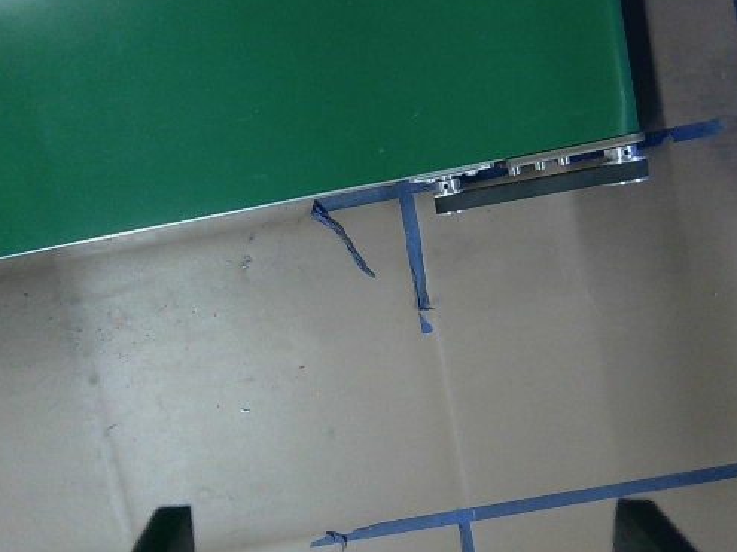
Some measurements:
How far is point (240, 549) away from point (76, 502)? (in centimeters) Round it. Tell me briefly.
Approximately 13 centimeters.
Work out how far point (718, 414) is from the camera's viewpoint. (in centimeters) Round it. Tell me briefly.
49 centimeters or so.
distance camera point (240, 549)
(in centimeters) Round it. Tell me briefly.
51 centimeters.
